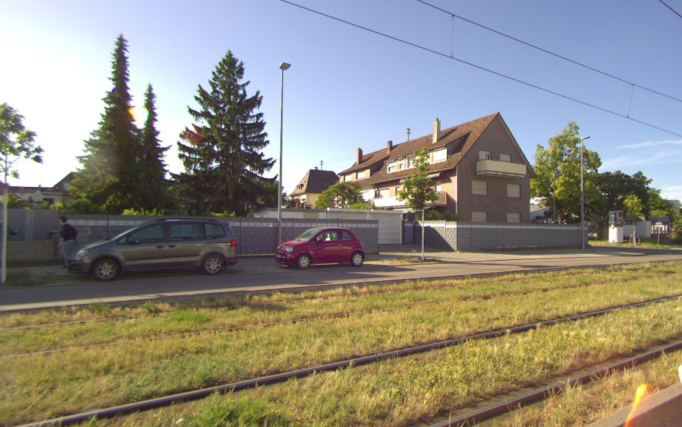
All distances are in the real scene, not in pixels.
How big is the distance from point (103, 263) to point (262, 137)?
30984 mm

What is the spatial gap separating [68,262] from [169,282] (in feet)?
11.0

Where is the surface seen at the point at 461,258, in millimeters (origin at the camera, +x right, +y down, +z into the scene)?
(5463, 1980, 17038)

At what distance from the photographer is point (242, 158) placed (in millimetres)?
39685

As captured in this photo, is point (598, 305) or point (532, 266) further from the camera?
point (532, 266)

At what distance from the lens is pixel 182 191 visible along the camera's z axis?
110ft

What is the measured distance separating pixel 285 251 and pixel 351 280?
4.92 metres

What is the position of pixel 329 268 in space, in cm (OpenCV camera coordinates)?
(-40, 180, 1255)

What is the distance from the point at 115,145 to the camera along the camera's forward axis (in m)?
24.3

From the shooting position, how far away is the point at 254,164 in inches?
1523

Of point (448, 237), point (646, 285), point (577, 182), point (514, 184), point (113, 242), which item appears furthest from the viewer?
point (577, 182)

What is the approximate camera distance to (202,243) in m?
11.6

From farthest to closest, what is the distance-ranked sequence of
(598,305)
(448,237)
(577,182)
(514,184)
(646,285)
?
(577,182)
(514,184)
(448,237)
(646,285)
(598,305)

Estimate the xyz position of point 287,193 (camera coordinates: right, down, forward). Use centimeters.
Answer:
(-862, -312, 6024)

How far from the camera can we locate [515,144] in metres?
36.4

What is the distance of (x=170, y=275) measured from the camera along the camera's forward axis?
34.8 feet

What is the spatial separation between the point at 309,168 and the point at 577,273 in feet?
194

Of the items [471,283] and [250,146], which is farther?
[250,146]

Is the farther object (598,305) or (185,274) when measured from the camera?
(185,274)

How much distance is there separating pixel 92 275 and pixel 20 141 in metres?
3.88

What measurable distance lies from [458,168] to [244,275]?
1049 inches

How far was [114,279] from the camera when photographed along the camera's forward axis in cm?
997

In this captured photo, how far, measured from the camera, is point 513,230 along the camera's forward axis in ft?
87.0
